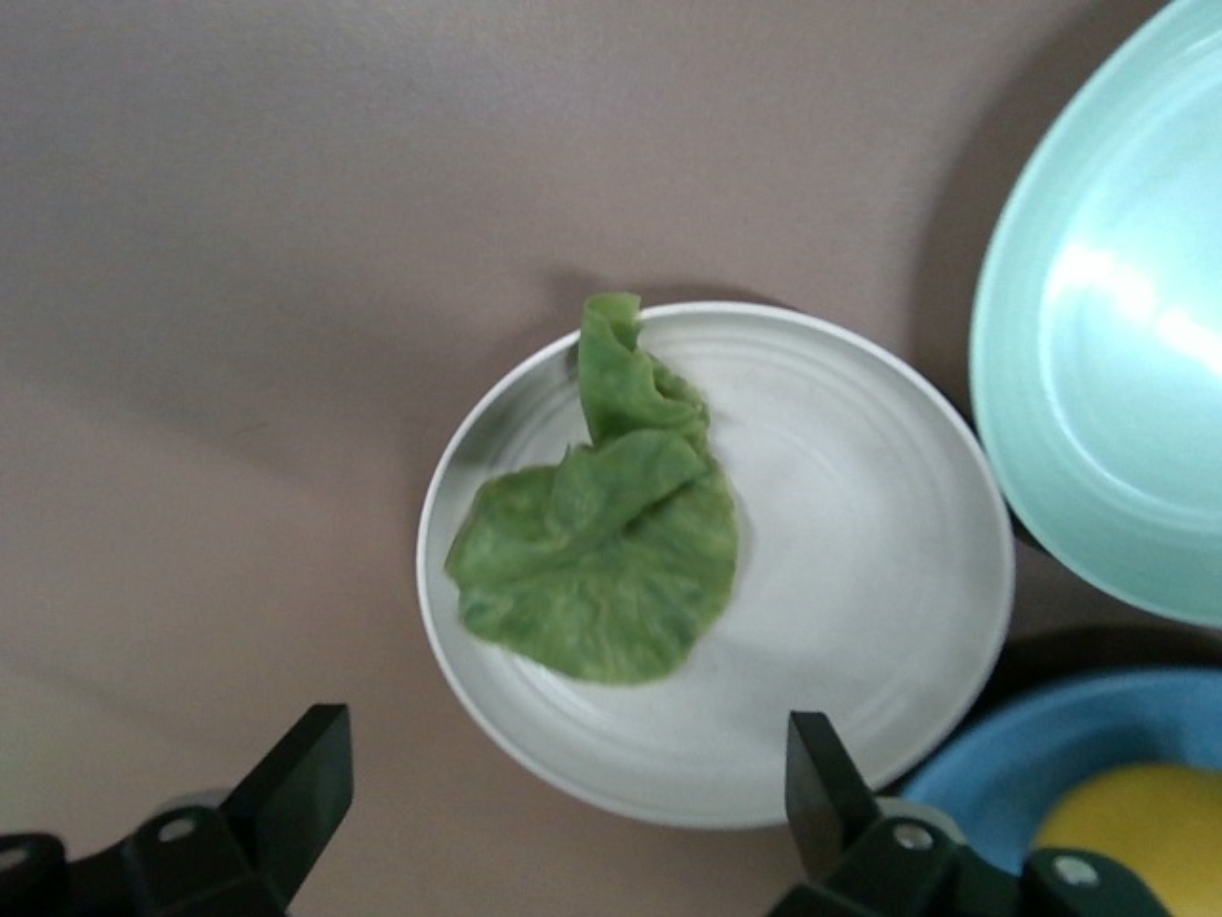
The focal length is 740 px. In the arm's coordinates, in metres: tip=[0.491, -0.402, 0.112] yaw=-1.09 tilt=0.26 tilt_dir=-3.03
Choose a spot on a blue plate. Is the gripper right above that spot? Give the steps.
Blue plate: at (1096, 325)
Where the gripper would land: (613, 551)
Offset right in the image ≈ 0.149 m
Offset up in the image ≈ 0.077 m
Image right, in the arm's axes = (cos(yaw), sin(yaw)) = (cos(-1.09), sin(-1.09)) = (0.462, -0.887)
Image up, in the arm's axes = (-sin(yaw), cos(yaw)) = (0.887, 0.462)
Move = offset right × image right + offset up × image up = 0.149 × (0.462, -0.887) + 0.077 × (0.887, 0.462) = (0.137, -0.097) m
New position = tip + move = (0.491, -0.402) + (0.137, -0.097) = (0.628, -0.499) m
Length of the move = √(0.137² + (-0.097)²) = 0.168 m
Lined up (within 0.02 m)? 0.168 ≥ 0.02, so no
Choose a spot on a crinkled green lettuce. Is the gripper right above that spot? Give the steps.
Crinkled green lettuce: at (592, 562)
Where the gripper would land: (613, 551)
Offset right in the image ≈ -0.008 m
Offset up in the image ≈ -0.006 m
Image right, in the arm's axes = (cos(yaw), sin(yaw)) = (cos(-1.09), sin(-1.09)) = (0.462, -0.887)
Image up, in the arm's axes = (-sin(yaw), cos(yaw)) = (0.887, 0.462)
Move = offset right × image right + offset up × image up = -0.008 × (0.462, -0.887) + (-0.006) × (0.887, 0.462) = (-0.009, 0.004) m
New position = tip + move = (0.491, -0.402) + (-0.009, 0.004) = (0.482, -0.398) m
Length of the move = √((-0.009)² + 0.004²) = 0.010 m
Lined up (within 0.02 m)? 0.010 < 0.02, so yes
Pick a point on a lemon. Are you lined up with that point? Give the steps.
Lemon: at (1152, 816)
Where the gripper would land: (613, 551)
Offset right in the image ≈ 0.182 m
Offset up in the image ≈ -0.084 m
Image right, in the arm's axes = (cos(yaw), sin(yaw)) = (cos(-1.09), sin(-1.09)) = (0.462, -0.887)
Image up, in the arm's axes = (-sin(yaw), cos(yaw)) = (0.887, 0.462)
Move = offset right × image right + offset up × image up = 0.182 × (0.462, -0.887) + (-0.084) × (0.887, 0.462) = (0.010, -0.200) m
New position = tip + move = (0.491, -0.402) + (0.010, -0.200) = (0.501, -0.602) m
Length of the move = √(0.010² + (-0.200)²) = 0.200 m
Lined up (within 0.02 m)? 0.200 ≥ 0.02, so no
